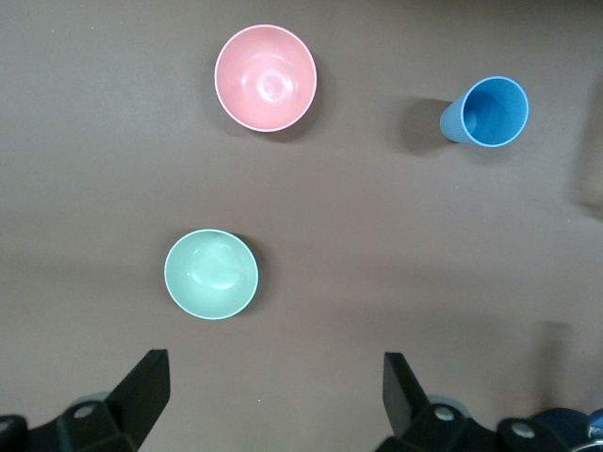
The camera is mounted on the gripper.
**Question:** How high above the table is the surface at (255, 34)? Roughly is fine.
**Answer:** approx. 4 cm

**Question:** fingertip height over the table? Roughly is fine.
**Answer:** approx. 41 cm

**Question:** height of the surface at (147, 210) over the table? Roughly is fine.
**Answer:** approx. 0 cm

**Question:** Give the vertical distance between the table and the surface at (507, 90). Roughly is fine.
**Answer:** approx. 9 cm

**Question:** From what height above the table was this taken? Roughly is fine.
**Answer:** approx. 56 cm

